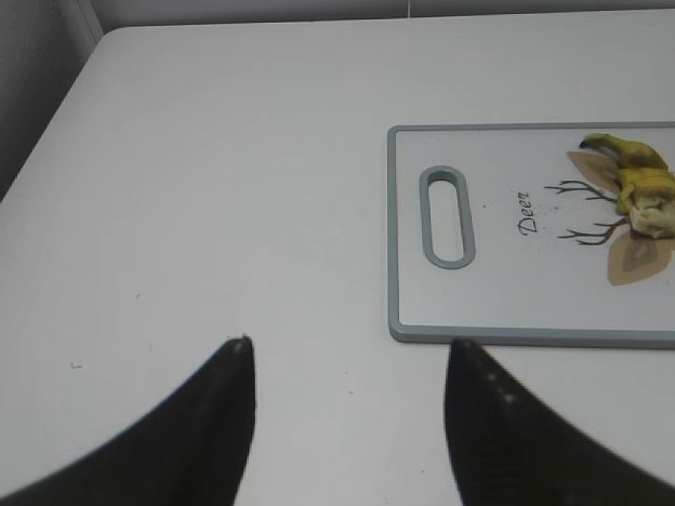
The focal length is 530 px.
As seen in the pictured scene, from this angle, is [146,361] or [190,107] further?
[190,107]

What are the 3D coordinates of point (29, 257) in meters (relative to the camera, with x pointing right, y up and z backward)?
(-0.257, -0.004, -0.450)

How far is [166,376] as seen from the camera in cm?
37.3

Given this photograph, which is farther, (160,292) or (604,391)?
(160,292)

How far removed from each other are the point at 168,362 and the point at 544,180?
340 mm

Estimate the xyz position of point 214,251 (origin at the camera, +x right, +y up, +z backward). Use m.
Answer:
(-0.101, 0.001, -0.440)

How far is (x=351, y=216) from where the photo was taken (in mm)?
452

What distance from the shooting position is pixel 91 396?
368mm

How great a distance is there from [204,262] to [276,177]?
0.108 meters

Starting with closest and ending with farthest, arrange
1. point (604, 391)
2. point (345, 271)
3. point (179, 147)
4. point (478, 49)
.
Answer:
point (604, 391), point (345, 271), point (179, 147), point (478, 49)

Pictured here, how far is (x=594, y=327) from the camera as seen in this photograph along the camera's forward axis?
370 mm

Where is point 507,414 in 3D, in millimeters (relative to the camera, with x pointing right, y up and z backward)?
(27, -26, -86)

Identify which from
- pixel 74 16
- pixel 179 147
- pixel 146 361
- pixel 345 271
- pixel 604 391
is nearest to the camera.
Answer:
pixel 604 391

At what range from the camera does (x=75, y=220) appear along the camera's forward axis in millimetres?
473

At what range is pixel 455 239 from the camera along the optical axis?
42.8cm

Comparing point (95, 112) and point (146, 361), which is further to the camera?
point (95, 112)

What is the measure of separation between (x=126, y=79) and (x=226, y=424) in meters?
0.602

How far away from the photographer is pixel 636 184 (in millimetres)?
420

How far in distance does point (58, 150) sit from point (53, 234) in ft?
0.382

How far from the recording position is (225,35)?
0.653 metres

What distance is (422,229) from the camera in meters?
0.435

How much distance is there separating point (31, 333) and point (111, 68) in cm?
35.6

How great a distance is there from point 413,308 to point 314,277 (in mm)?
82
